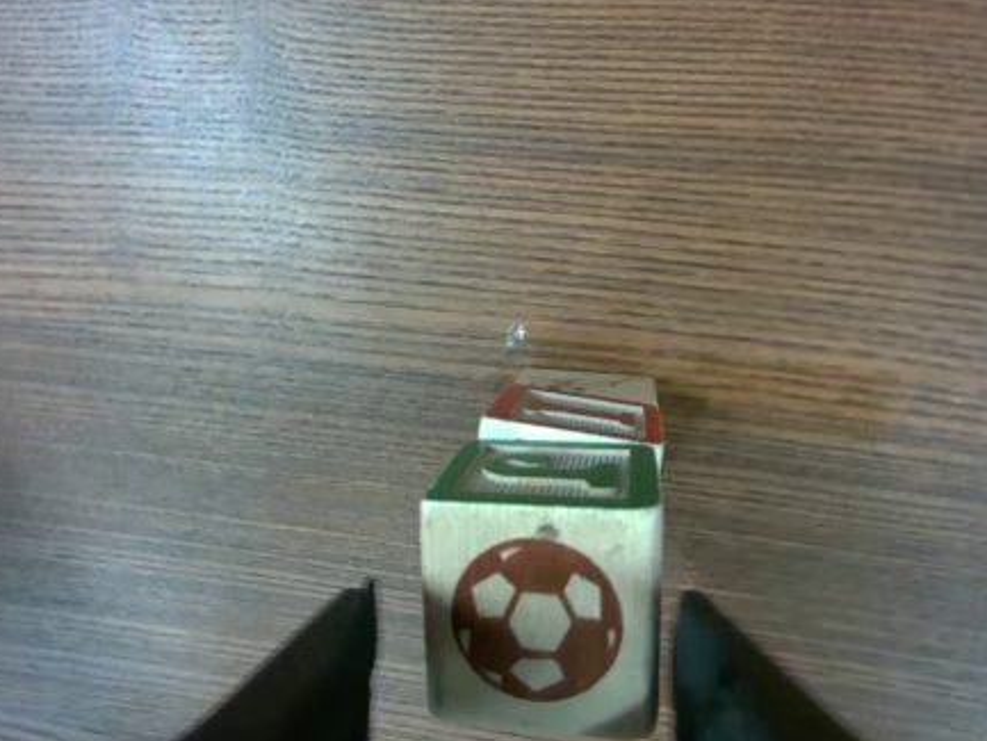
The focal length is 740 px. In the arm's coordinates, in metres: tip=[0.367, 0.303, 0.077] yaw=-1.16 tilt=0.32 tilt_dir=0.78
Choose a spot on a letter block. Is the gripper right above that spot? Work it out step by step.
Letter block: at (539, 511)
Going straight down, the gripper lands at: (522, 625)
Offset right in the image ≈ 0.003 m
Offset up in the image ≈ 0.016 m
Image right, in the arm's axes = (cos(yaw), sin(yaw)) = (cos(-1.16), sin(-1.16)) = (0.399, -0.917)
Image up, in the arm's axes = (-sin(yaw), cos(yaw)) = (0.917, 0.399)
Move = offset right * image right + offset up * image up = 0.003 * (0.399, -0.917) + 0.016 * (0.917, 0.399) = (0.016, 0.004) m
Goal = tip + move = (0.367, 0.303) + (0.016, 0.004) = (0.383, 0.307) m
Distance to move = sqrt(0.016^2 + 0.004^2) = 0.016 m
Lined up (within 0.02 m)? 0.016 < 0.02, so yes
